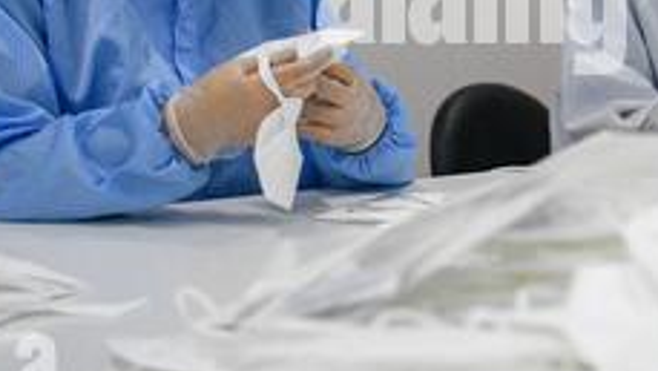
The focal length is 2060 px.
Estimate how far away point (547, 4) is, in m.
3.84
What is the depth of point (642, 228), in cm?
154.5
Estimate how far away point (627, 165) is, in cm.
161.4
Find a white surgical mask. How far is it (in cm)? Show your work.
Position in the image: (280, 145)
Edges: (268, 56), (285, 211)
Span in the image = sqrt((285 - 268)^2 + (211 - 56)^2) = 156 px
True span: about 16.6 cm
Depth = focal length * true span / span in the image = 2060 * 16.6 / 156 = 219.2 cm
